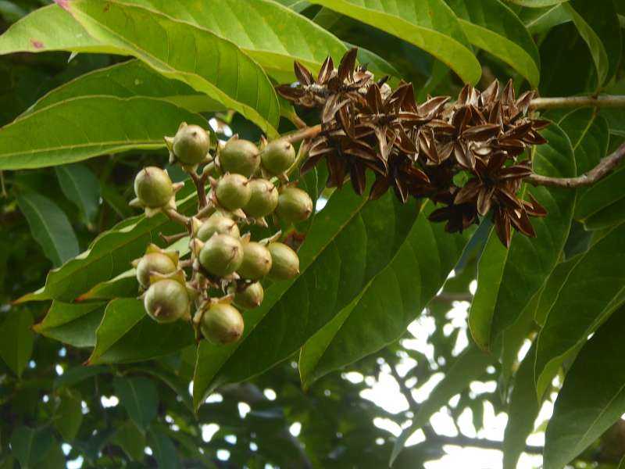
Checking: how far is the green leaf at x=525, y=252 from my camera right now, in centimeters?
around 63.0 cm

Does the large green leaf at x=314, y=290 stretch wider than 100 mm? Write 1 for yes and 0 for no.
0

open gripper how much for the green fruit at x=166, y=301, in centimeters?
around 1.6 cm

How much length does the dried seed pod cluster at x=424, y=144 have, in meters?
around 0.123 m

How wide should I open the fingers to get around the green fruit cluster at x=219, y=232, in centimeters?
around 7.5 cm

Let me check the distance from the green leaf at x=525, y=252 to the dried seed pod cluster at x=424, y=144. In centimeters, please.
around 11.3 cm

